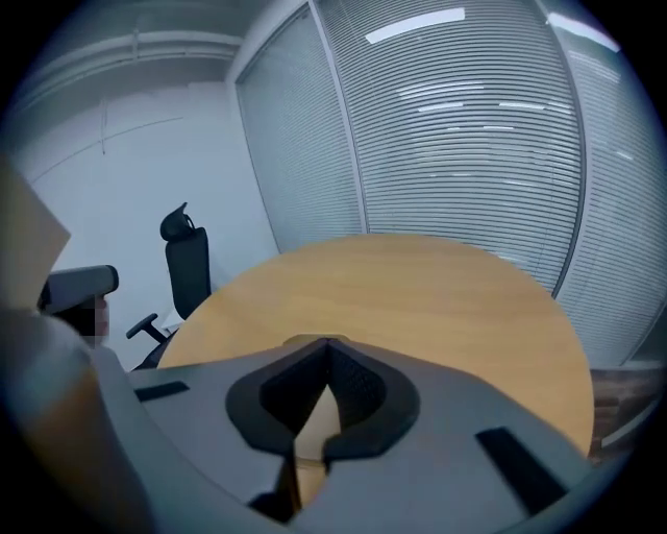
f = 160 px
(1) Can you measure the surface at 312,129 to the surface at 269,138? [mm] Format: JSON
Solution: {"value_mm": 499}
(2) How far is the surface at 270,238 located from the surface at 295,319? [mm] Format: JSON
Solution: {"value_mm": 1518}
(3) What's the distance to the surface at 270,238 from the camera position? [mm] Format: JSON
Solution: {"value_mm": 1660}
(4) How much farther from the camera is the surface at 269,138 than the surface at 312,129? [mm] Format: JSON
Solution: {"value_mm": 234}
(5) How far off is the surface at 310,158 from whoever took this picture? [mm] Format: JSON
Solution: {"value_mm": 921}
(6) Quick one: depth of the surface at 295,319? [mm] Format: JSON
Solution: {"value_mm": 335}
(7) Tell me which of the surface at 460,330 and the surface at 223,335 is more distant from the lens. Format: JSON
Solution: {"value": "surface at 223,335"}
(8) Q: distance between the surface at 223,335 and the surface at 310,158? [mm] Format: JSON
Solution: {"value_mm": 1068}
